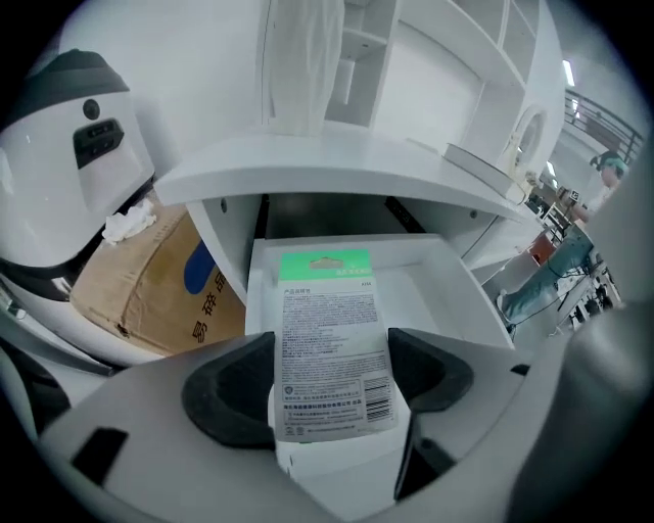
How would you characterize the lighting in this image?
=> Bright, cool-toned indoor lighting.
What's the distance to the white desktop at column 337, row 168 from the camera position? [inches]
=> Roughly 3 inches
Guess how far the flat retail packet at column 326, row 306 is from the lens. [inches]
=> Roughly 4 inches
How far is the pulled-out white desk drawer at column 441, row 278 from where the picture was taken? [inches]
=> Roughly 10 inches
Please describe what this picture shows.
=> A gripper with dark jaws holds a flat, green-topped retail packet over an open white drawer beneath a white desk, with a cardboard box to the left and a person in the background at the right.
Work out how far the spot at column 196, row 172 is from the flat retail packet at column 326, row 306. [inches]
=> Roughly 5 inches
